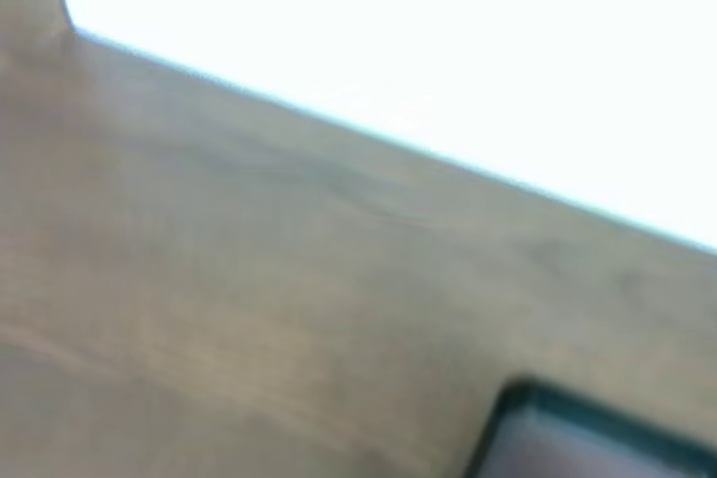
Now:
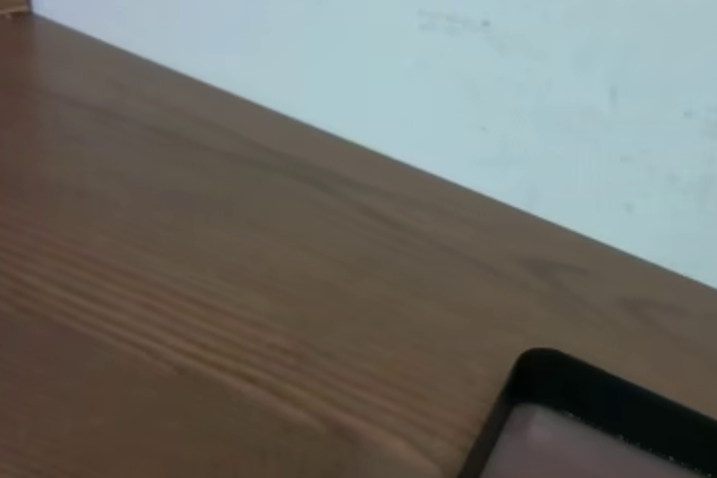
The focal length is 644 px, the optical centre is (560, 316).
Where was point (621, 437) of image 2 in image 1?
[591, 432]
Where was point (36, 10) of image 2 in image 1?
[75, 26]
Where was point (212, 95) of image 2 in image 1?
[239, 99]
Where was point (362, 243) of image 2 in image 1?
[381, 258]
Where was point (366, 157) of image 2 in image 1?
[381, 147]
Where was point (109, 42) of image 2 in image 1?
[142, 50]
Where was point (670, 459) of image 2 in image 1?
[630, 447]
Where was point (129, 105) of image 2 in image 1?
[172, 131]
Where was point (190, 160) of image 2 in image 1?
[231, 189]
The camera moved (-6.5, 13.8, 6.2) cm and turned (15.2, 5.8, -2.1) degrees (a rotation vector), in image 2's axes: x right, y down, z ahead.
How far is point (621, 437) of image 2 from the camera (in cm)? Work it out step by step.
In image 1: (591, 432)
Lens distortion: small
Corrected for the turn = (591, 432) rotated by (-15.2, -5.8, 2.1) degrees = (517, 622)
Shift in y = 622 - 437 = 185 px
Pixels from centre = 622 - 316 = 306 px
Depth = (focal length * move down - pixels from centre * move ahead) / shift = (644 * 13.8 - 306 * 6.2) / 185 = (8887.2 - 1897.2) / 185 = 6990 / 185 = 37.8 cm
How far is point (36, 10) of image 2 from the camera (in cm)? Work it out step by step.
In image 1: (75, 26)
Lens distortion: too large to triangulate
Depth by eye ~ 57.2 cm
